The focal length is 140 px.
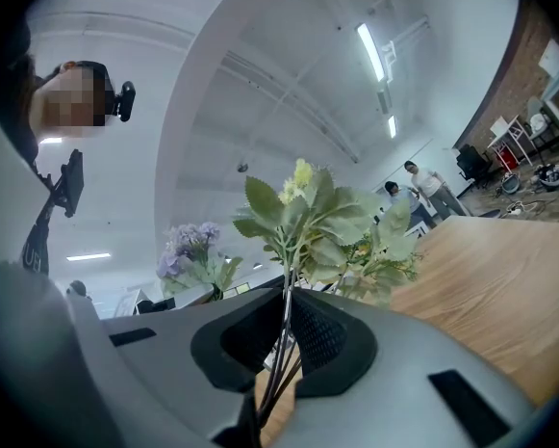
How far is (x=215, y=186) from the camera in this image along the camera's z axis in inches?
126.38

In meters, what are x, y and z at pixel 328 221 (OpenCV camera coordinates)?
(0.038, -0.002, 0.110)

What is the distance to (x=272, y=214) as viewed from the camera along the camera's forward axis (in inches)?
4.47

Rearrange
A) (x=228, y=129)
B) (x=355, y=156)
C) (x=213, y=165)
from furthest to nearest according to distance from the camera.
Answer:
(x=355, y=156), (x=213, y=165), (x=228, y=129)

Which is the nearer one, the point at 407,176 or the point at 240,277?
the point at 407,176

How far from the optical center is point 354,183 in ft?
16.481

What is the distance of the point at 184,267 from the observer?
9.08 inches

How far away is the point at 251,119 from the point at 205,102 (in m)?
0.842

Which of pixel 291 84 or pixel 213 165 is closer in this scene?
pixel 291 84

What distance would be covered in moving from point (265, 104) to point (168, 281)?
277.1 cm

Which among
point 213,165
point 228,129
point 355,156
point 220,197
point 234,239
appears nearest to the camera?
point 228,129

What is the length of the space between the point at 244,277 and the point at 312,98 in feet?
22.470

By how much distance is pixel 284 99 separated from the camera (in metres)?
1.973

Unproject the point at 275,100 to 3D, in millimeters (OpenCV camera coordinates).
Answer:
(-90, -2095, 2008)

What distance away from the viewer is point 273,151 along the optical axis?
307.8 centimetres

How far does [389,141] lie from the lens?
12.174 ft

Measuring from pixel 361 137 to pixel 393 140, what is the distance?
1.241 metres

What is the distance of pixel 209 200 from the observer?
138.45 inches

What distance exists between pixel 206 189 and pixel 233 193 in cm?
73.2

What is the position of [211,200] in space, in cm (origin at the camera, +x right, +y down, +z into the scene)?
(-176.7, -58.2, 355.1)

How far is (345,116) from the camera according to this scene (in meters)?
2.799

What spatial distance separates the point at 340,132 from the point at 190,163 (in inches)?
136.56

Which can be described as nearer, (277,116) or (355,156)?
(277,116)
